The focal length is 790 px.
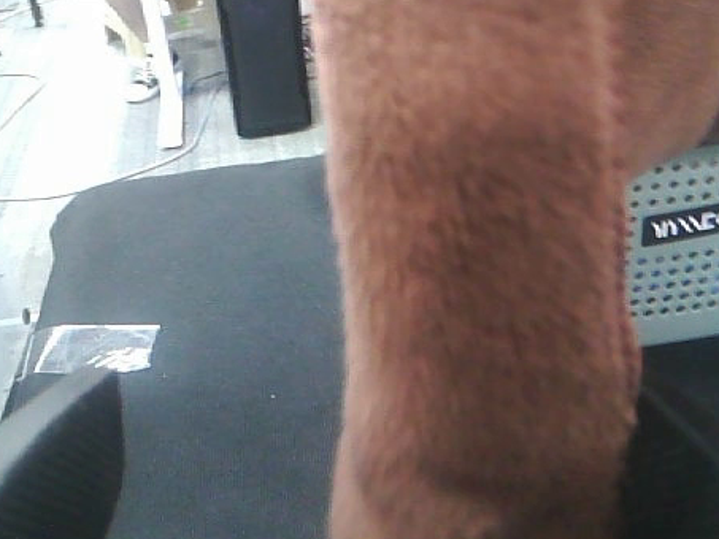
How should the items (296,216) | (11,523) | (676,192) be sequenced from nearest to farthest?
(11,523), (676,192), (296,216)

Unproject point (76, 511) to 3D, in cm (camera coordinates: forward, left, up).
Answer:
(10.1, 3.5, -3.0)

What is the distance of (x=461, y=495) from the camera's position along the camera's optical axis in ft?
0.324

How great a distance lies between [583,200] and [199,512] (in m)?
0.333

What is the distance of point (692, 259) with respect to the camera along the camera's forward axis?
1.266 feet

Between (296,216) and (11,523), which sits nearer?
(11,523)

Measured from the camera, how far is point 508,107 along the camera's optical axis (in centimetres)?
8.8

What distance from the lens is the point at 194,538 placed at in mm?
374

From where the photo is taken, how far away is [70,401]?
0.334ft

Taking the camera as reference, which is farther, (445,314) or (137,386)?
(137,386)

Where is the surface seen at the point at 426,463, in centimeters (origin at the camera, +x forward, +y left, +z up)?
(9.9, -0.8, -2.4)

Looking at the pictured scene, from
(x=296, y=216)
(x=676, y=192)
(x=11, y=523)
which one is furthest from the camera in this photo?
(x=296, y=216)

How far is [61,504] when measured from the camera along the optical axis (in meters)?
0.097

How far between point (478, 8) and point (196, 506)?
0.344 m

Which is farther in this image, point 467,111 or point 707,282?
point 707,282

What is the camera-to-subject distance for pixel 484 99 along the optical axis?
8.7cm

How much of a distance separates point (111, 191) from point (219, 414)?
23.4 cm

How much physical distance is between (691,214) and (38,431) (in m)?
0.335

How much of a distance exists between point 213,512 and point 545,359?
319 mm

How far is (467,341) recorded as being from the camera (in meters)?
0.095

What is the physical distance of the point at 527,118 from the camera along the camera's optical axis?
8.8 centimetres

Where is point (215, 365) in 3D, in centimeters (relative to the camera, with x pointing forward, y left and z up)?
(45.1, 8.1, -5.4)

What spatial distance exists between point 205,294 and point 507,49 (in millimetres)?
423
